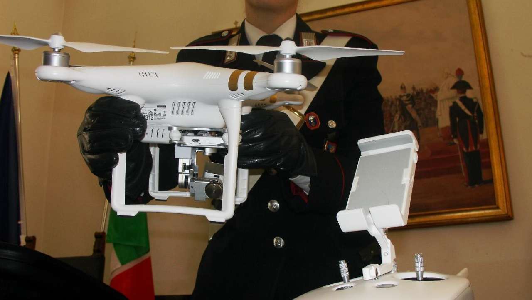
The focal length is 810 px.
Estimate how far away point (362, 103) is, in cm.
105.5
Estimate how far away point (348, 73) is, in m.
1.081
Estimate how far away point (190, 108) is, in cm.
87.7
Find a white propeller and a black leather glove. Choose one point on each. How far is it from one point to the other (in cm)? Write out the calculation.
White propeller: pixel (304, 51), depth ≈ 82.1 cm
Black leather glove: pixel (115, 138), depth ≈ 88.1 cm
Offset across the image ≈ 22.1 cm
Depth offset = 88.1 − 82.1 = 6.0 cm
Distance = √(offset across the image² + depth offset²) = √(22.1² + 6.0²) = 22.9 cm
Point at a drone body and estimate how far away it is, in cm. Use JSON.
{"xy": [176, 88], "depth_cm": 87.7}
